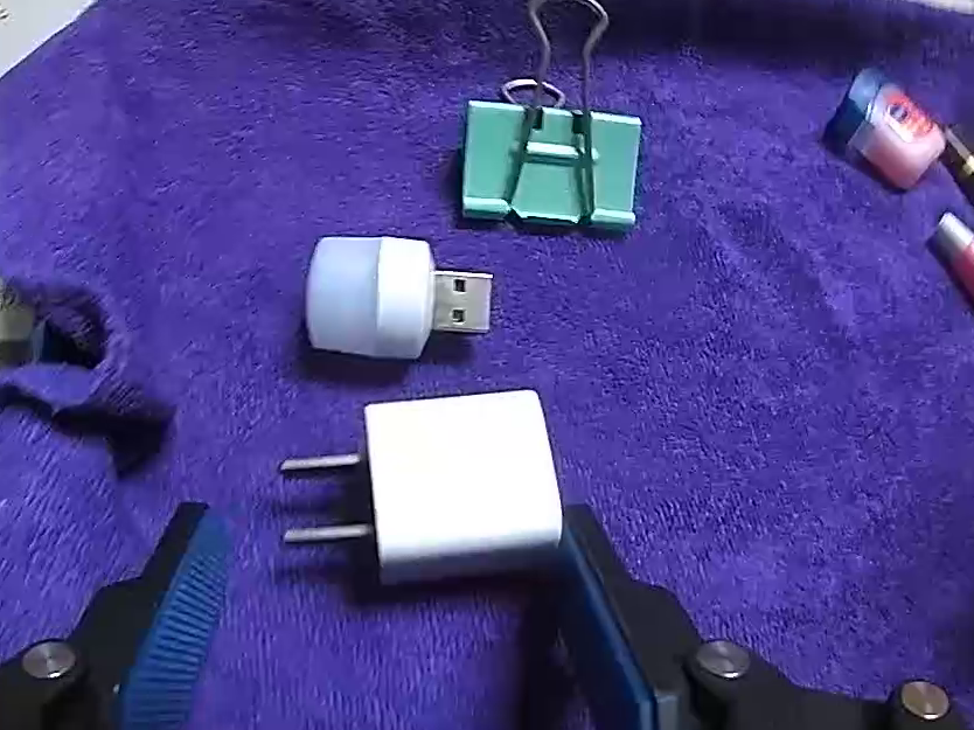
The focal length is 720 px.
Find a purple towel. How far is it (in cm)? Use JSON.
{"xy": [763, 376], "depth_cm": 14.5}
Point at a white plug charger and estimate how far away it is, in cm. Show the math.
Position in the image: (465, 487)
Opposite edges: (412, 401), (429, 580)
Size in pixels = sqrt((429 - 412)^2 + (580 - 401)^2) = 180 px
Actual size: about 2.9 cm
Depth = focal length * actual size / size in pixels = 720 * 2.9 / 180 = 11.6 cm
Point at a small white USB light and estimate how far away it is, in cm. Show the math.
Position in the image: (381, 298)
Opposite edges: (307, 291), (489, 306)
Size in pixels = sqrt((489 - 307)^2 + (306 - 291)^2) = 183 px
Actual size: about 3.6 cm
Depth = focal length * actual size / size in pixels = 720 * 3.6 / 183 = 14.2 cm
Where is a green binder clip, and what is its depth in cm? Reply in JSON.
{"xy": [536, 160], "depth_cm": 15.8}
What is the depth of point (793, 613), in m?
0.118
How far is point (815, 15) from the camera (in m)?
0.186
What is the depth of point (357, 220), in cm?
16.3
